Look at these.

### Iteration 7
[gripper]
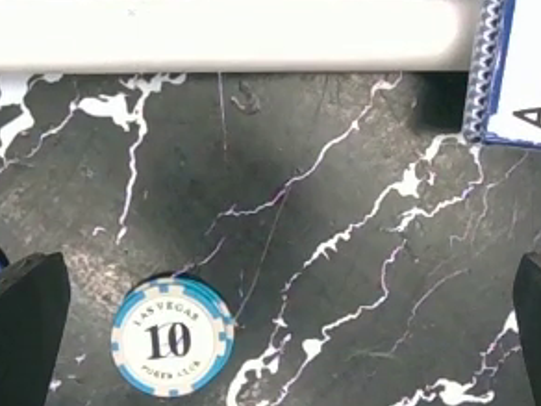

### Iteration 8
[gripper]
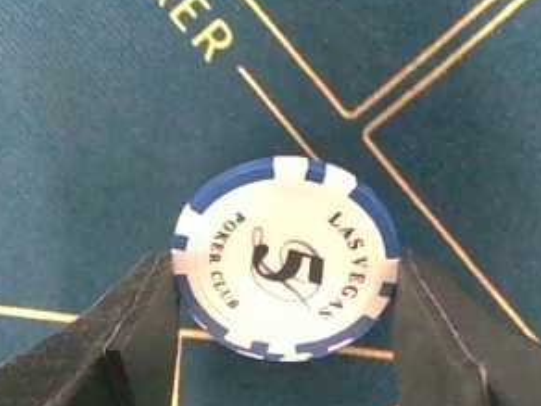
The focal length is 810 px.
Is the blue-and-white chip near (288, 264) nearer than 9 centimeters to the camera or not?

Nope

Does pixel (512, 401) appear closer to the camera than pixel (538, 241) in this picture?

Yep

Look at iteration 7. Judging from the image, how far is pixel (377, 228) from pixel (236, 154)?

About 5.8 centimeters

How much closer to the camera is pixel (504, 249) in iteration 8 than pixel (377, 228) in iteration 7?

13.5 centimeters

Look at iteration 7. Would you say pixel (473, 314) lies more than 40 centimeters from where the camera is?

Nope

